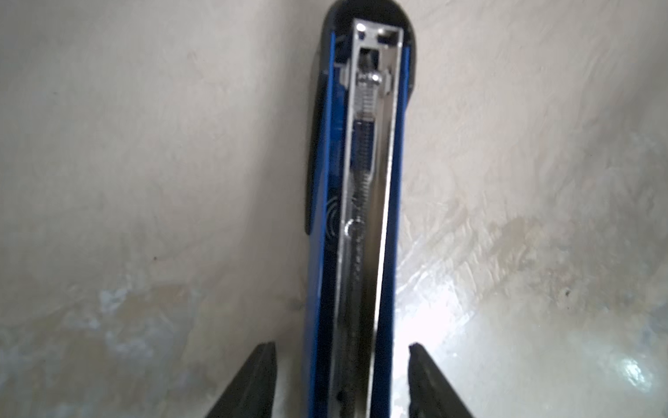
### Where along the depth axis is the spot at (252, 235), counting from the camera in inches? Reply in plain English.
About 4.0 inches from the camera.

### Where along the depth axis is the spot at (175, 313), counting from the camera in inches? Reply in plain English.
About 3.9 inches from the camera.

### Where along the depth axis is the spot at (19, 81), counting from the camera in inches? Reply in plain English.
About 3.4 inches from the camera.

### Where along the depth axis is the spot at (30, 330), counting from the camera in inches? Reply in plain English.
About 3.6 inches from the camera.

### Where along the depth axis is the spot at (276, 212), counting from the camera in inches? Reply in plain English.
About 4.0 inches from the camera.

